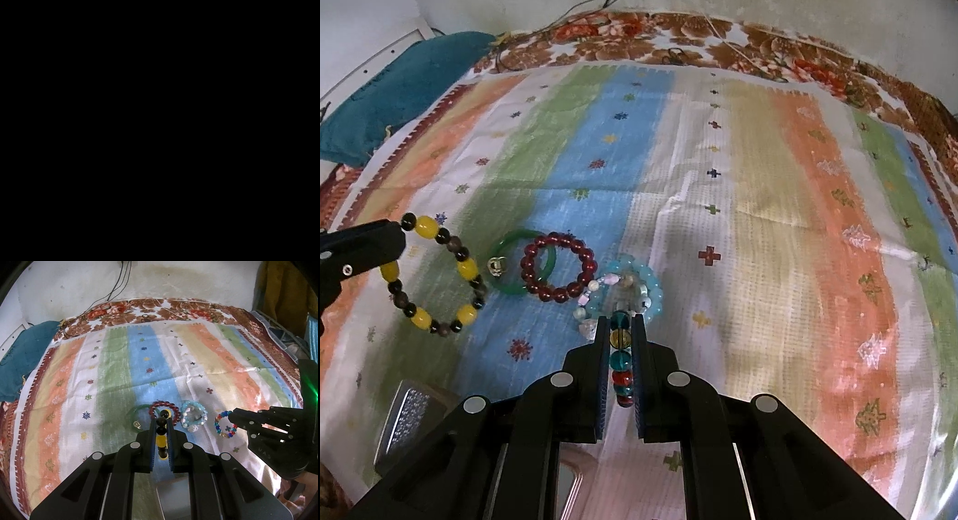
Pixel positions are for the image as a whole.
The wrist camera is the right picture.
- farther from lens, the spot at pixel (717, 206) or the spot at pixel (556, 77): the spot at pixel (556, 77)
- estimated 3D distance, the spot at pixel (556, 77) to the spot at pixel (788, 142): 0.465 m
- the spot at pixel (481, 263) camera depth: 0.259 m
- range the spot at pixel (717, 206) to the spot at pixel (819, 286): 0.130 m
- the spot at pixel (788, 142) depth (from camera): 0.347 m
